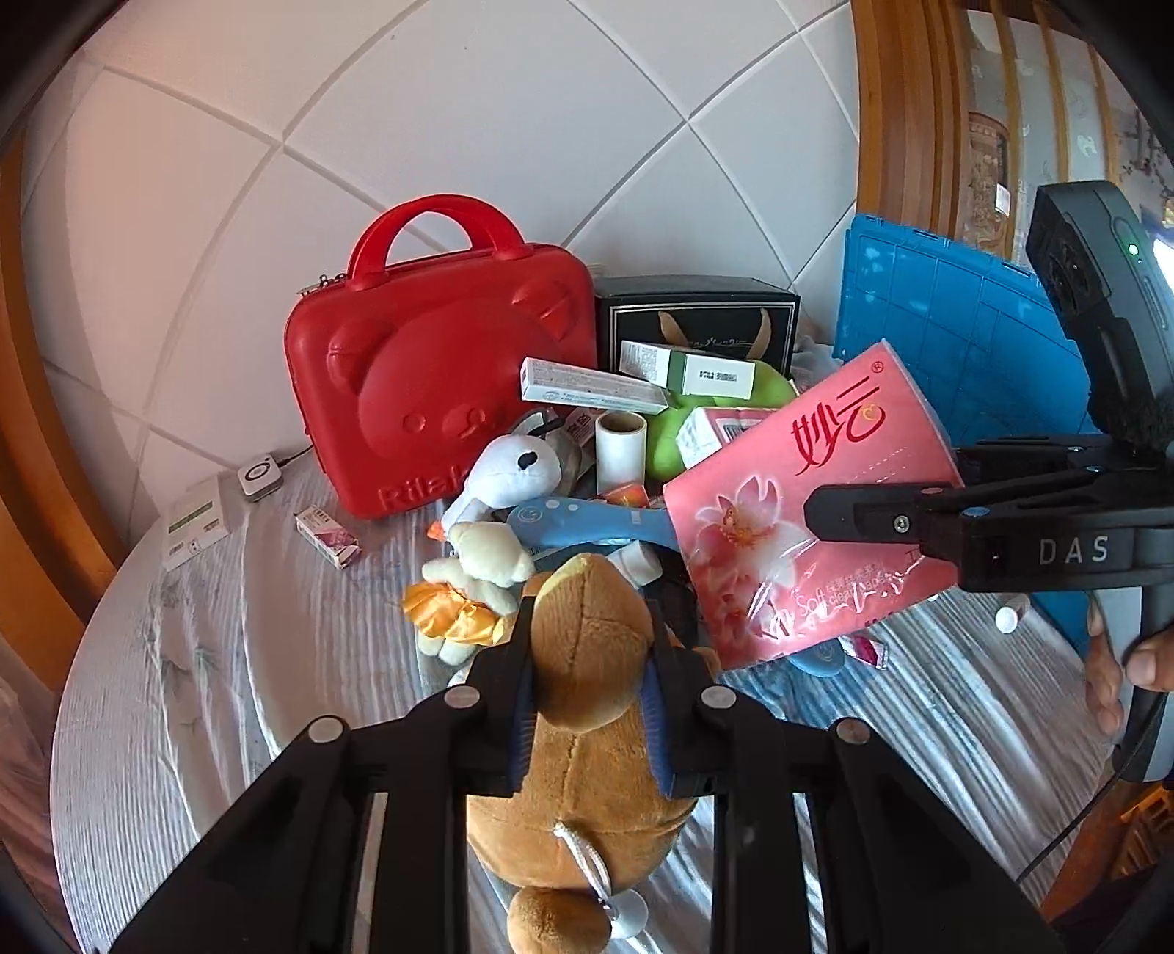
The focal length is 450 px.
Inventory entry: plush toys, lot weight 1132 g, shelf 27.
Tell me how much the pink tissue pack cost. The photo doesn't show what the pink tissue pack cost, so I can't tell.
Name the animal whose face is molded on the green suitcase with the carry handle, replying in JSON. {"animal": "bear", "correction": "the suitcase with the carry handle is red, not green"}
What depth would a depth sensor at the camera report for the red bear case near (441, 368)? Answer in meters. ~0.346 metres
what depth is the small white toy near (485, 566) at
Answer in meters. ~0.304 metres
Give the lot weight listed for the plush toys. 1132 g
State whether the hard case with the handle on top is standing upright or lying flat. Standing upright
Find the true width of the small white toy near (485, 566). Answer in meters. ~0.044 metres
